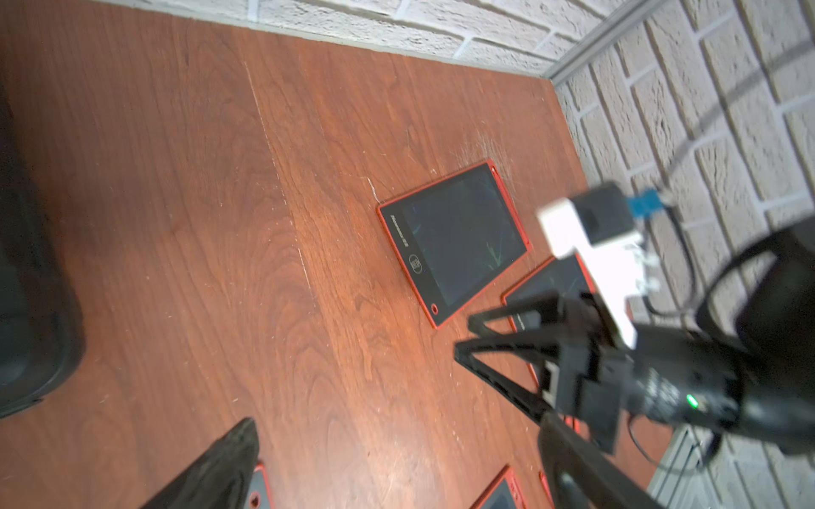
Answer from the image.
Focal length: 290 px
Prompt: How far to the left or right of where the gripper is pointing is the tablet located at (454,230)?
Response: 65 millimeters to the right

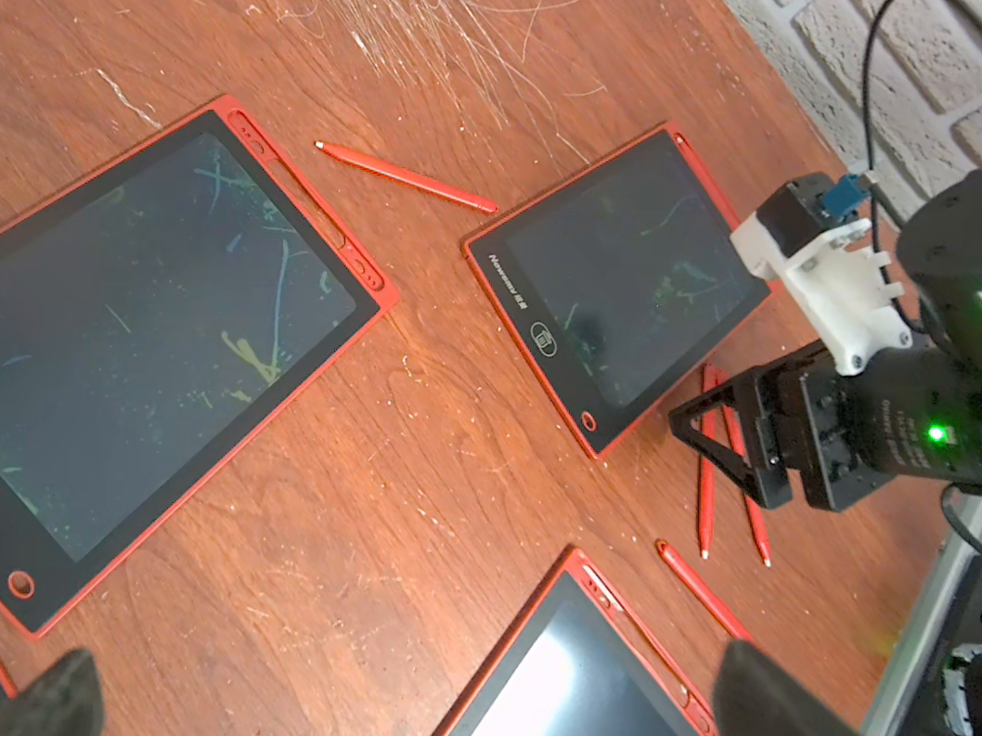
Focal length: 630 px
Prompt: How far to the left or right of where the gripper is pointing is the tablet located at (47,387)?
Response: 161 millimeters to the left

